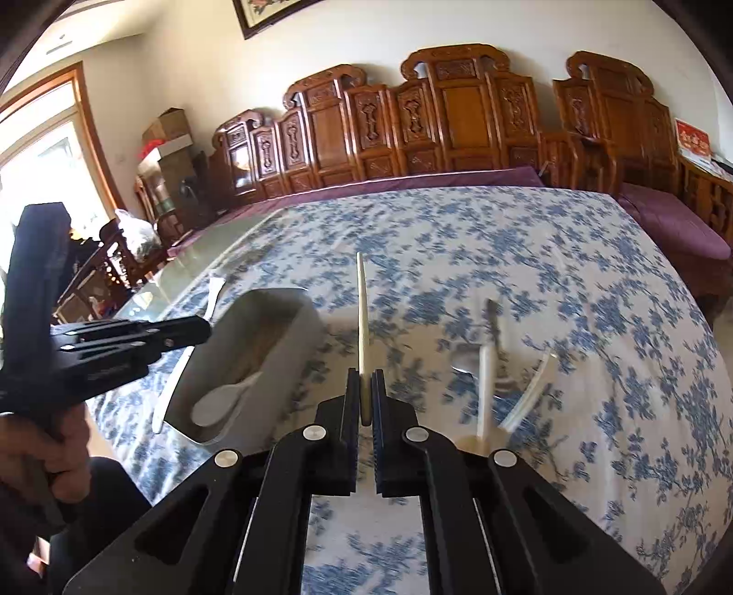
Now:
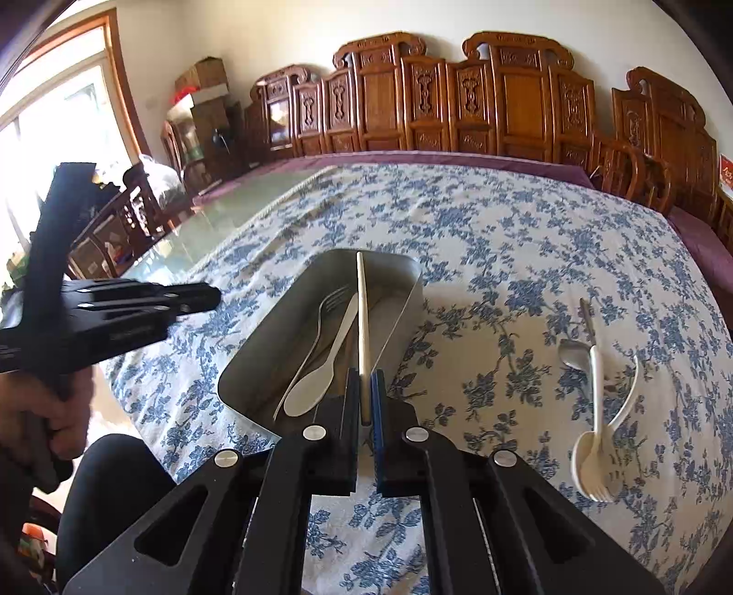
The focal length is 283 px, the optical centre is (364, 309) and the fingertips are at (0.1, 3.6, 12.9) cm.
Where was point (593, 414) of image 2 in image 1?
[479, 416]
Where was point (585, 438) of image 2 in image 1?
[466, 441]
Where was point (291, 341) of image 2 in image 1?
[219, 374]
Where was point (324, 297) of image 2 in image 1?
[247, 334]
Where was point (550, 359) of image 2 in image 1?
[440, 365]
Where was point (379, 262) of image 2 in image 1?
[285, 297]
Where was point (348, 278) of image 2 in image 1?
[263, 316]
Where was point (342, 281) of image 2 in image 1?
[259, 319]
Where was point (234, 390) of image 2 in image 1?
[178, 415]
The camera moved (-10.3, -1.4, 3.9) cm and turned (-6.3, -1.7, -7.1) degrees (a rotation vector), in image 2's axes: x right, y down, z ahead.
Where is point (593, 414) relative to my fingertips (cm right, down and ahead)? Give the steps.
In image 1: (479, 416)
Lens distortion: too large to triangulate
Depth by eye ~ 17.5 cm
Right of the camera ~ 20.2 cm
Down from the camera ~ 9.4 cm
Offset = (right, down, depth) - fingertips = (20.2, 9.4, 17.5) - (0.1, 3.6, 12.9) = (20.1, 5.8, 4.6) cm
Would closing now pinch that exact spot? no
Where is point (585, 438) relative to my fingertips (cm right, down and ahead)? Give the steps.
In image 1: (466, 441)
Lens distortion: too large to triangulate
Depth by eye ~ 14.7 cm
Right of the camera ~ 16.7 cm
Down from the camera ~ 9.8 cm
Offset = (right, down, depth) - fingertips = (16.7, 9.8, 14.7) - (0.1, 3.6, 12.9) = (16.6, 6.2, 1.8) cm
Would closing now pinch that exact spot? no
